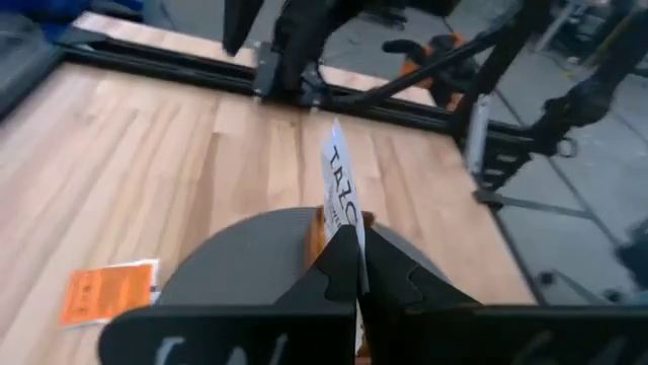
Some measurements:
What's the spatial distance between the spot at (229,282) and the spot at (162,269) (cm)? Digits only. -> 7.1
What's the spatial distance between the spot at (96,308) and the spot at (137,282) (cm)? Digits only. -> 3.9
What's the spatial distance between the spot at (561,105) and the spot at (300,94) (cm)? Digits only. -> 56.3
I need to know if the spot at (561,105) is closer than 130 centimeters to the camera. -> Yes.
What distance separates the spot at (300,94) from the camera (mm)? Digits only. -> 613
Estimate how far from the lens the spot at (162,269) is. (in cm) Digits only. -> 34.6
